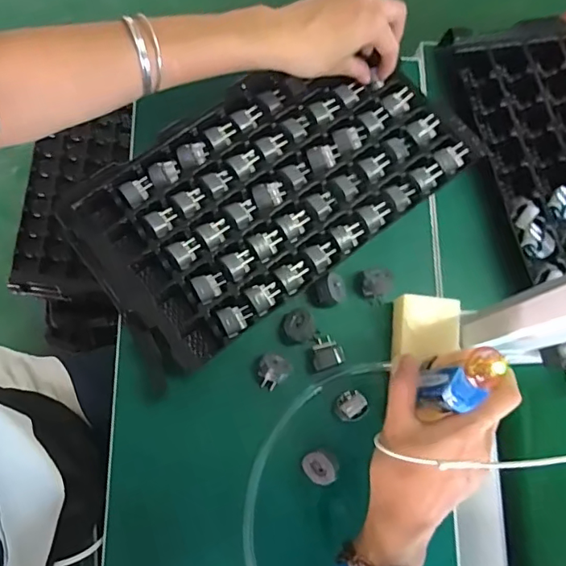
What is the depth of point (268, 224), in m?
0.459
